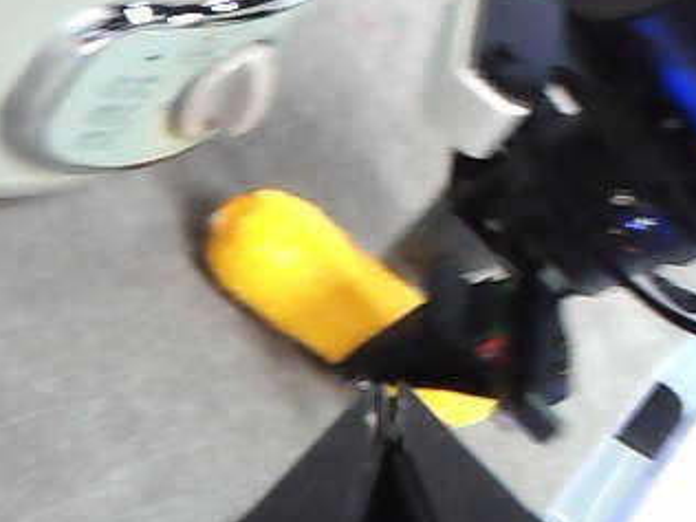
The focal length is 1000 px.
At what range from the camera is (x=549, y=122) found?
0.306 m

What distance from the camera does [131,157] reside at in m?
0.313

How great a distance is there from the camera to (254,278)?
0.369 meters

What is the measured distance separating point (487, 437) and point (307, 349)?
9.6cm

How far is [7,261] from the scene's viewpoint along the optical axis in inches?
13.16

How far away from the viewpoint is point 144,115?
11.60 inches

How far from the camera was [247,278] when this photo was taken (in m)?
0.369

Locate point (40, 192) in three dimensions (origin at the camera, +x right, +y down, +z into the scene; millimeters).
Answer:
(-102, -23, 337)

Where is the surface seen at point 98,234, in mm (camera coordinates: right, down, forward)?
(-90, -10, 363)

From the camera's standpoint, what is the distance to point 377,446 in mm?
111

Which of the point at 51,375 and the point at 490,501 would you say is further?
the point at 51,375

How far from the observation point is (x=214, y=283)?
1.257ft

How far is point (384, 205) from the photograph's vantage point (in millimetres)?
475

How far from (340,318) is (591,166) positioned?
12.0 cm

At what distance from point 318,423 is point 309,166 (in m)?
0.129

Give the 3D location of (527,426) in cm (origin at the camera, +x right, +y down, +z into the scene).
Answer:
(6.1, 5.6, 33.9)

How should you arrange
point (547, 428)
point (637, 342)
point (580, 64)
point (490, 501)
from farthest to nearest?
point (637, 342)
point (547, 428)
point (580, 64)
point (490, 501)

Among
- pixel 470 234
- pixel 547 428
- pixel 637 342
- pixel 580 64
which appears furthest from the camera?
pixel 637 342

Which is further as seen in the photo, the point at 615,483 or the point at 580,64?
the point at 615,483

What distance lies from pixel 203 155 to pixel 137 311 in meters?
0.088

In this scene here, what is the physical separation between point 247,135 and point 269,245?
88 millimetres

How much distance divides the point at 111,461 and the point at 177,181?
123mm

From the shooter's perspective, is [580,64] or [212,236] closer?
[580,64]
